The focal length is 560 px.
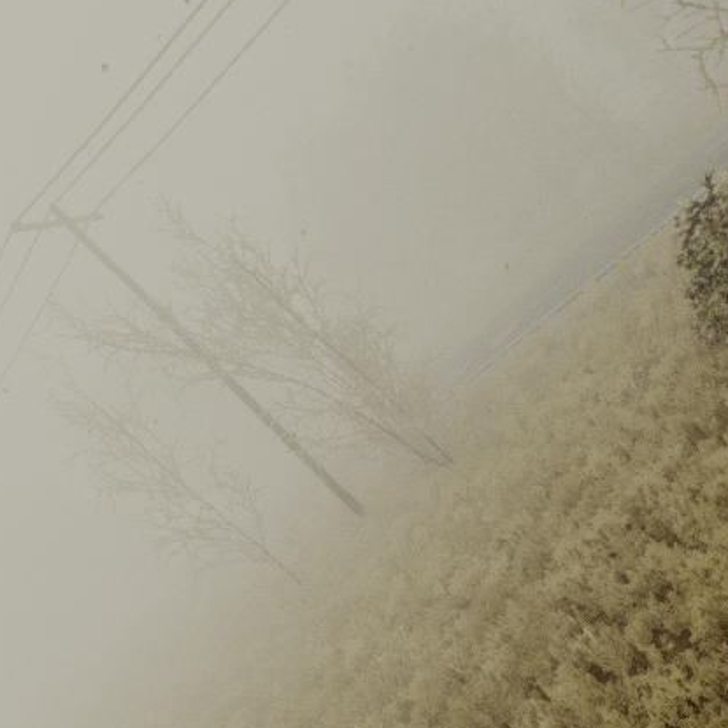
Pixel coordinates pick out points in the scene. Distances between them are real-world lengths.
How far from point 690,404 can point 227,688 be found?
1242 cm

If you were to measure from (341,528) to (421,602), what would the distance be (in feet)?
26.2

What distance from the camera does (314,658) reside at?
11642 millimetres

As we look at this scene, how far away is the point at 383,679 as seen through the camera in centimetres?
879

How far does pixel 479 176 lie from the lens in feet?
114

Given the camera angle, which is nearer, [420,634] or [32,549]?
[420,634]

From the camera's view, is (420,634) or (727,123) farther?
(727,123)

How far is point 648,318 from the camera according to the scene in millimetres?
11155

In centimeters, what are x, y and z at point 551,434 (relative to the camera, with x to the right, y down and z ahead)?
(383, 139, 1107)

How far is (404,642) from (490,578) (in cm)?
193

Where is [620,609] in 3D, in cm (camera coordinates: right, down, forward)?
(283, 267, 606)

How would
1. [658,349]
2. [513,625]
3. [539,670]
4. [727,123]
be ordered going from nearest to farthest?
[539,670] < [513,625] < [658,349] < [727,123]

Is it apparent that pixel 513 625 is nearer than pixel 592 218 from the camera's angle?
Yes

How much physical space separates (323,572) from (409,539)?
10.3ft

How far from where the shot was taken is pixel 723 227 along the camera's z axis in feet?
22.1

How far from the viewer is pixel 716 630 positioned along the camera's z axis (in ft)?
16.6

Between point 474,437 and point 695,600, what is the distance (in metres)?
8.30

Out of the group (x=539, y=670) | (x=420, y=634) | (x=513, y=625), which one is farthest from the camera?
(x=420, y=634)

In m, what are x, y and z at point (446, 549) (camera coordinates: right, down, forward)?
(1.62, 3.45, 10.76)

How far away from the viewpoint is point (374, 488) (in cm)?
1970
